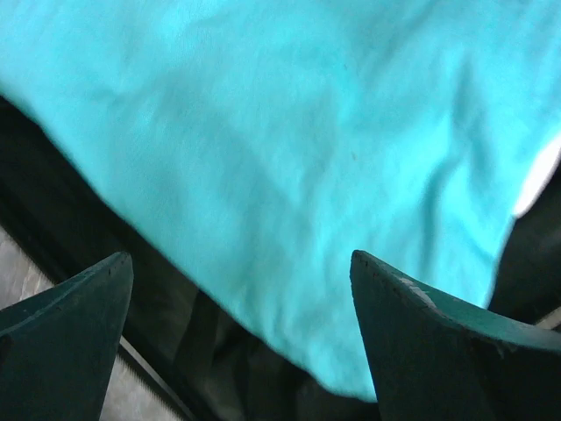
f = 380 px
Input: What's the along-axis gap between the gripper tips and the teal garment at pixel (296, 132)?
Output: 65 millimetres from the fingertips.
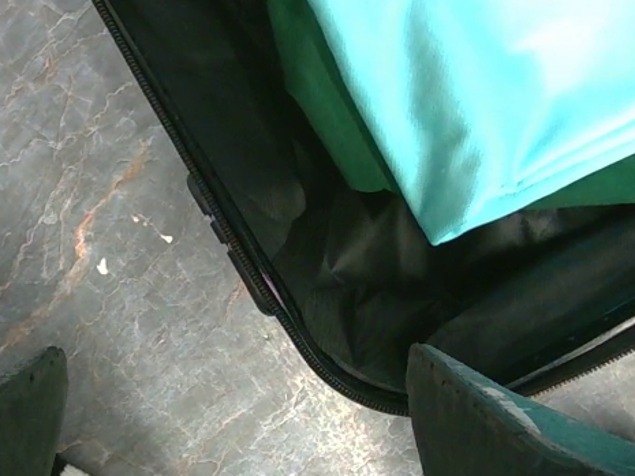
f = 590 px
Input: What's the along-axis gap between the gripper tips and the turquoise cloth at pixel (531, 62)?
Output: 154 millimetres from the fingertips.
